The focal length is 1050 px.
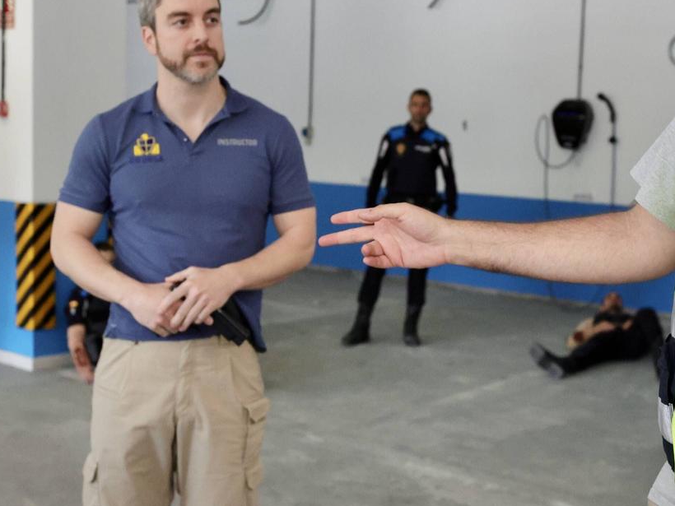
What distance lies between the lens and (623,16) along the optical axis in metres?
9.01

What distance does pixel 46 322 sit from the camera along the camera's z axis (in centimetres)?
608

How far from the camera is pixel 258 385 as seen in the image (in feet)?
7.72

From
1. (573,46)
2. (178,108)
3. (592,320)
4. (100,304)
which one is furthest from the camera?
(573,46)

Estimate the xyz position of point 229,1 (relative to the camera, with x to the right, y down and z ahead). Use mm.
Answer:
(-1253, -2956, 12435)

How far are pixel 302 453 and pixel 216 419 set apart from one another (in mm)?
2386

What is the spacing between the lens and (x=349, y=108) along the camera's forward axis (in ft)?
37.1

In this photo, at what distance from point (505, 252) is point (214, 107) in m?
1.10

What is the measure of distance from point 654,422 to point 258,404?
11.5ft

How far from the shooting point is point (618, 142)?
9.12m

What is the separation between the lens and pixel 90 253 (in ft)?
7.55

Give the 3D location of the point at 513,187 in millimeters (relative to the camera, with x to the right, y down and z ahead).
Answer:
(1693, -631, 9935)

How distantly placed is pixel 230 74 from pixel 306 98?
143 centimetres

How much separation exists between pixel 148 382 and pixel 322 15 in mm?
9699

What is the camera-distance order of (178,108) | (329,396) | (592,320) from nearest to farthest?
(178,108) → (329,396) → (592,320)

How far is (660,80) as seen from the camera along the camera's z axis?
28.9 ft

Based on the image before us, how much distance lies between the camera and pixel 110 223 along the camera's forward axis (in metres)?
2.42

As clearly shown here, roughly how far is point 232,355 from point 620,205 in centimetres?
744

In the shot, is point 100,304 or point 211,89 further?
point 100,304

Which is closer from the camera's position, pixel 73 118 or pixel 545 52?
pixel 73 118

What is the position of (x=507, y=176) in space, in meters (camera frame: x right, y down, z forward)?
(1.64, -0.74, 9.97)

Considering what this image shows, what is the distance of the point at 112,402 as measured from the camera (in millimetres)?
2234

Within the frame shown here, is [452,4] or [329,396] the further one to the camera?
[452,4]
